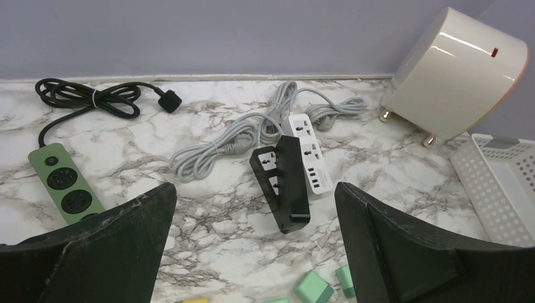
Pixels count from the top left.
Is the teal plug at (x=315, y=290) left or right of the robot hand?
Answer:
Right.
The green socket strip: still ahead of the fingertips after they advance 50 millimetres in the direction they face? Return a boolean.
Answer:
True
How far forward of the tool tip is the teal plug at (x=315, y=290), along the tool axis?
Answer:
23 millimetres.
With respect to the gripper, is the green socket strip located on the left or on the right?
Answer:
Left.
